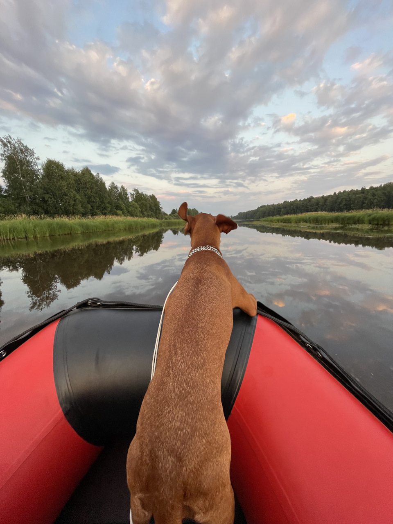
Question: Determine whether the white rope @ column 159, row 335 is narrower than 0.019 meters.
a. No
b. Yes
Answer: b.

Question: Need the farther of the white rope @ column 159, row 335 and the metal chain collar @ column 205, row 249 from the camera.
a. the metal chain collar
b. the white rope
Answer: a.

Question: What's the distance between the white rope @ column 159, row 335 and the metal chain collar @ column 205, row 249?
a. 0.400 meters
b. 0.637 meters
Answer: a.

